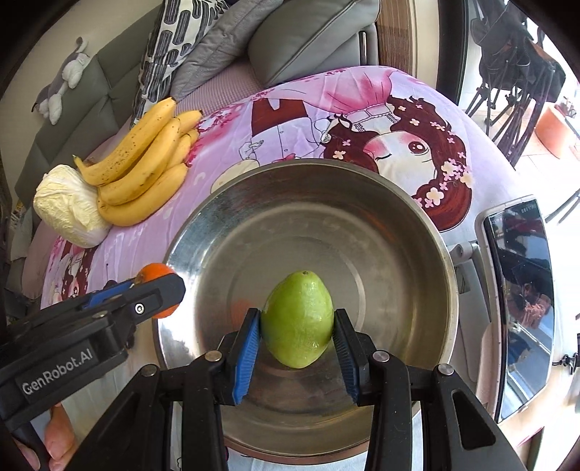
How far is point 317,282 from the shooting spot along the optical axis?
4.18 inches

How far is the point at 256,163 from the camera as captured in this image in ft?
0.778

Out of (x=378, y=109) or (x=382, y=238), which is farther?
(x=378, y=109)

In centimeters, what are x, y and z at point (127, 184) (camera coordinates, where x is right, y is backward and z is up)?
(-22.7, -22.9, 9.6)

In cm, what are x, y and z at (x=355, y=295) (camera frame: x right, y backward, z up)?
(4.6, -16.3, -3.0)

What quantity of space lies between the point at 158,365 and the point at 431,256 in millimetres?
265

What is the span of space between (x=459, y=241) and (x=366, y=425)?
0.524 feet

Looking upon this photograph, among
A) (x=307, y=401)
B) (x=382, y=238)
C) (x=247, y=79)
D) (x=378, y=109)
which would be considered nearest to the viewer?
(x=307, y=401)

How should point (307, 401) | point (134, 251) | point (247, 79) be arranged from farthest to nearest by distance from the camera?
point (247, 79)
point (134, 251)
point (307, 401)

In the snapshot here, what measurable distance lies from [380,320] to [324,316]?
0.072m

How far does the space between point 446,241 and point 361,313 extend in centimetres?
9.4

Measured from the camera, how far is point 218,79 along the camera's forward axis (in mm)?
394

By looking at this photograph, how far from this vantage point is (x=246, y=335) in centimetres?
9.0

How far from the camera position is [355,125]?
22.4cm

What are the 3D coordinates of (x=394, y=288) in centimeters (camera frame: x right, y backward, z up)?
(7.6, -15.5, -2.5)

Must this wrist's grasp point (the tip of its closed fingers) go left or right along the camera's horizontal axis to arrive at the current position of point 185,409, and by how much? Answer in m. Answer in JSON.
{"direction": "left", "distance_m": 0.032}

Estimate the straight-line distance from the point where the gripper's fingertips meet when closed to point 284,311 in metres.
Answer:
0.030

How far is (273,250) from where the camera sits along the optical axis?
0.195 metres

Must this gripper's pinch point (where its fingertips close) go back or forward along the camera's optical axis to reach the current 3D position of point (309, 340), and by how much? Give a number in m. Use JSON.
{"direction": "back", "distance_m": 0.028}

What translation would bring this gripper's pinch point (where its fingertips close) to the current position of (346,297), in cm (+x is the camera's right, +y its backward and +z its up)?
(3.9, -3.5, 0.5)

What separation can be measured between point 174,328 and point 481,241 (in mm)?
241

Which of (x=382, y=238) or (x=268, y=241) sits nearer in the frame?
(x=382, y=238)

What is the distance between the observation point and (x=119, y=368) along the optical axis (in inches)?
7.45

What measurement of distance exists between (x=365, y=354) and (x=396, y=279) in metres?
0.097

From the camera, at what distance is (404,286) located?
0.152 metres

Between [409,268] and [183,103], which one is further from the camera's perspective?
[183,103]

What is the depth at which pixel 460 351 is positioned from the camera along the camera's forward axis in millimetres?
120
